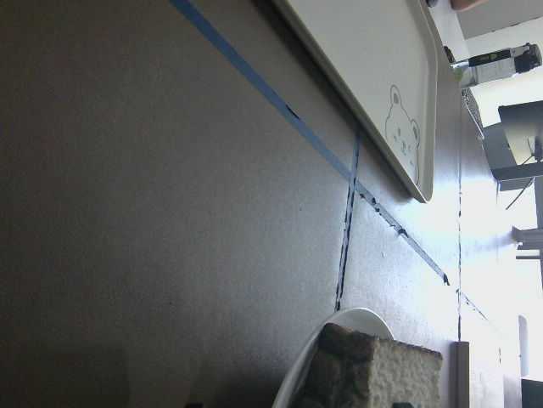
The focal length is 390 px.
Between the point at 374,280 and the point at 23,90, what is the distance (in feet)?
1.00

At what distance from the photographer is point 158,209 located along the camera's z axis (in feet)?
0.57

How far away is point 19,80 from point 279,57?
0.17 metres

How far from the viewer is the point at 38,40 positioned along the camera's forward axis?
0.457 ft

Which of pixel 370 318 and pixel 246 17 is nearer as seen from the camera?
pixel 246 17

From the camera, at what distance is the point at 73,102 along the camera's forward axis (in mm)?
147

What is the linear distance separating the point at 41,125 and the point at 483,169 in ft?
3.15

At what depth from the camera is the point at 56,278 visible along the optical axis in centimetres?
13.7

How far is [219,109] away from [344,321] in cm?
14.4

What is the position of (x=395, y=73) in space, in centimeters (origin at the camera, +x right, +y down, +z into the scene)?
(14.2, -15.2, 45.3)

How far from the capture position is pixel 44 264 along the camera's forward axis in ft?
0.44

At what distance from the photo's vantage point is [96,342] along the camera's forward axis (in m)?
0.15

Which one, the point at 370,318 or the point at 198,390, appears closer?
the point at 198,390

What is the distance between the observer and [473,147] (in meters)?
0.83

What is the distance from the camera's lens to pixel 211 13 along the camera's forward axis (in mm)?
214

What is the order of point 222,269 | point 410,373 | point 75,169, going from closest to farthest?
point 75,169 < point 222,269 < point 410,373

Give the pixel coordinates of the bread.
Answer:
(382, 375)

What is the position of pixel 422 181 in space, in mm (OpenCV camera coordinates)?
(187, -31, 492)
